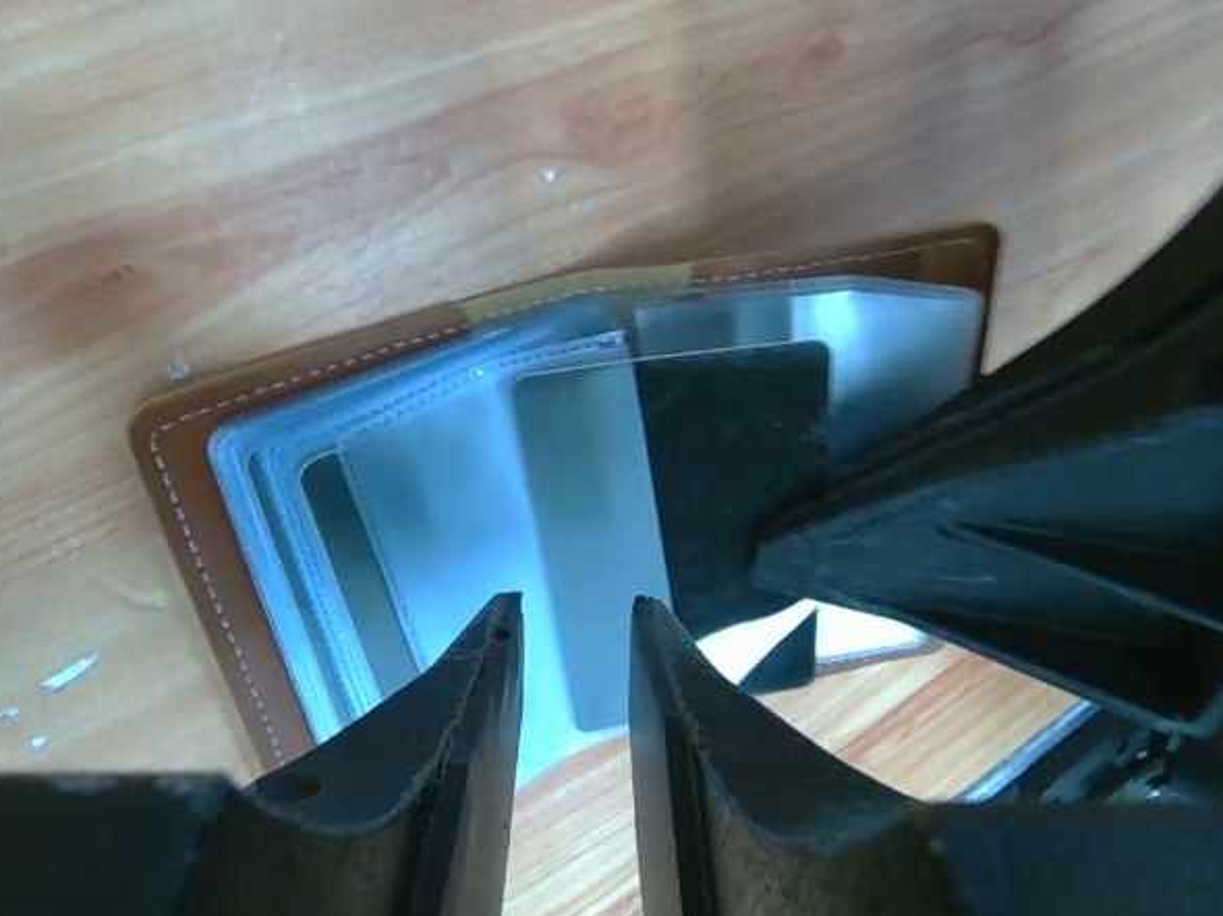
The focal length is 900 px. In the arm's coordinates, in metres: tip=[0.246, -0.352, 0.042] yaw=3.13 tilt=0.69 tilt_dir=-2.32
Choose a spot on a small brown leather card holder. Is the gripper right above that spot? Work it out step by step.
Small brown leather card holder: at (948, 258)
Spot straight below the gripper: (520, 563)
Gap right in the picture ~ 0.112 m
Gap up in the picture ~ 0.049 m
Picture right, in the arm's axes = (cos(yaw), sin(yaw)) = (cos(3.13), sin(3.13)) = (-1.000, 0.012)
Picture up, in the arm's axes = (-sin(yaw), cos(yaw)) = (-0.012, -1.000)
Move = gap right * picture right + gap up * picture up = 0.112 * (-1.000, 0.012) + 0.049 * (-0.012, -1.000) = (-0.113, -0.048) m
New position = tip + move = (0.246, -0.352) + (-0.113, -0.048) = (0.133, -0.400) m
Length of the move = sqrt((-0.113)**2 + (-0.048)**2) = 0.123 m
Lined up (within 0.02 m)? 0.123 >= 0.02, so no
